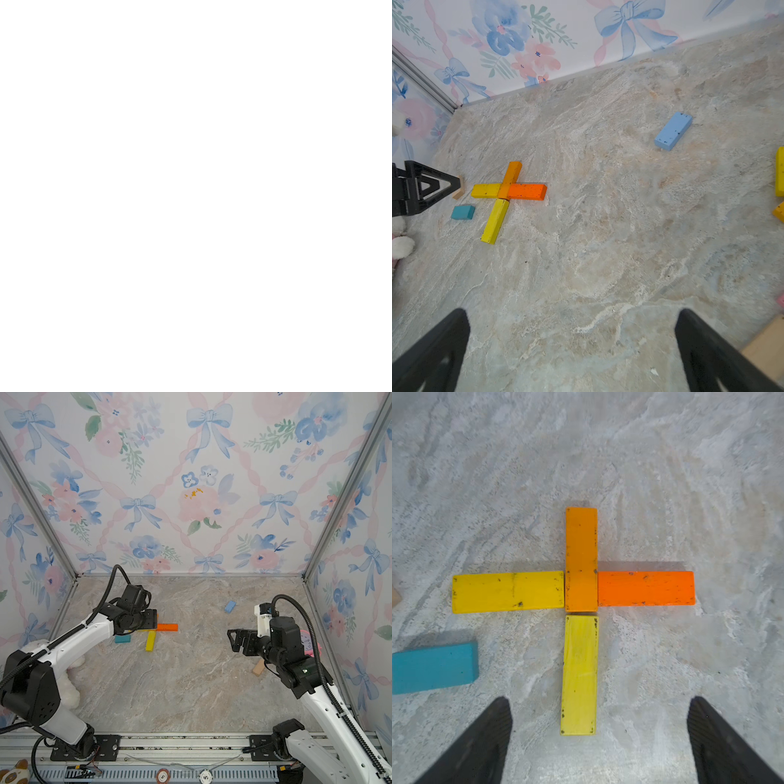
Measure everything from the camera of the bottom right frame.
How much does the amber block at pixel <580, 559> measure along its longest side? 85 millimetres
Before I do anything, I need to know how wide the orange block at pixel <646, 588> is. 28 millimetres
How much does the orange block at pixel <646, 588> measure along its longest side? 87 millimetres
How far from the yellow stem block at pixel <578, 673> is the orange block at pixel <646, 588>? 88 millimetres
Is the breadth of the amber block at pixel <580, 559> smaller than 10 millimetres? no
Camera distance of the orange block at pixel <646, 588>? 221 millimetres
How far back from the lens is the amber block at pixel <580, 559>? 216 millimetres
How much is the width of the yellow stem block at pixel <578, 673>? 28 millimetres
